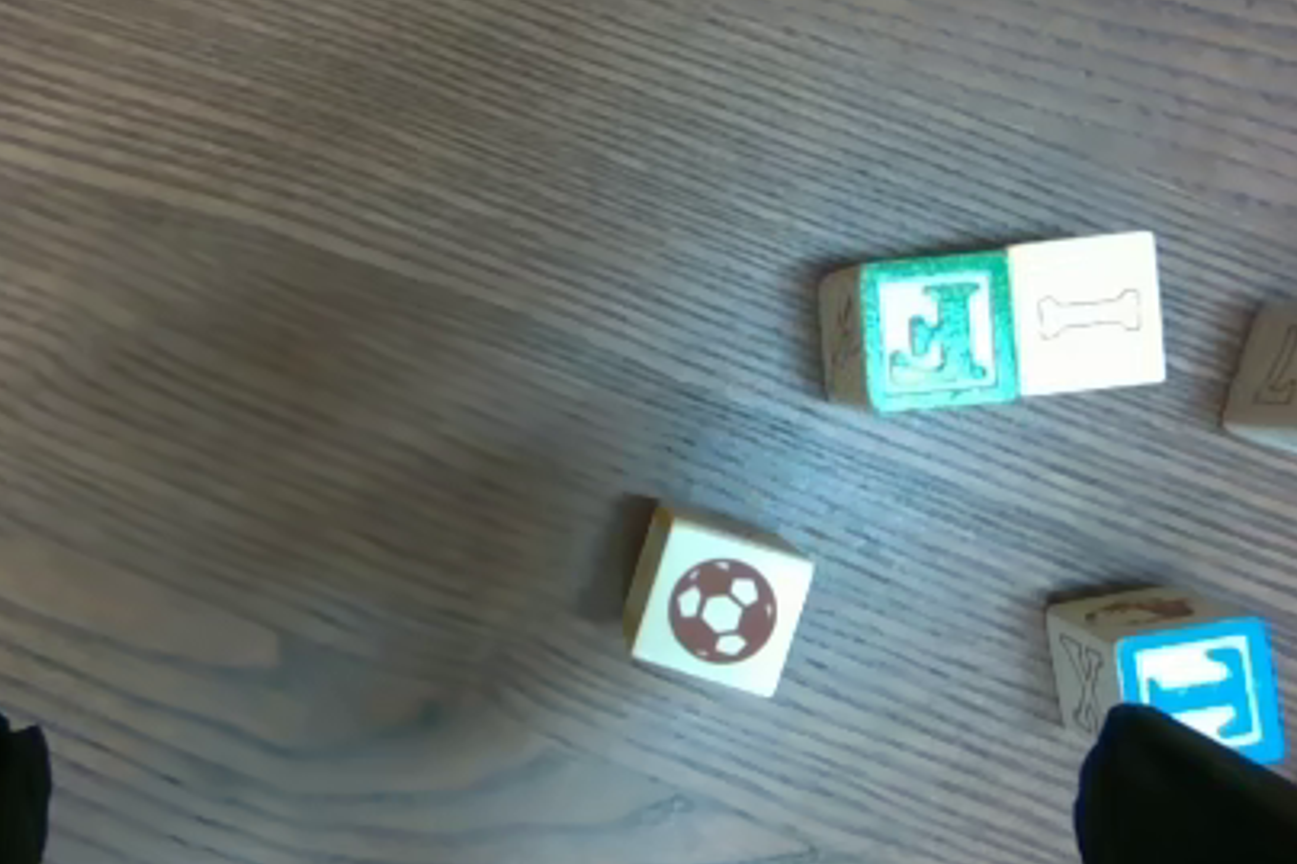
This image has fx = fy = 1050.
Q: Knock the ball-marked cube at x=717, y=599 into the green-faced cube at x=916, y=313: which way does the green-faced cube at x=916, y=313 go on camera, left or right?
A) left
B) right
A: B) right
Q: In the camera's view, should the gripper head right or left to get from the ball-marked cube at x=717, y=599 to the green-faced cube at x=916, y=313?
A) right
B) left
A: A) right
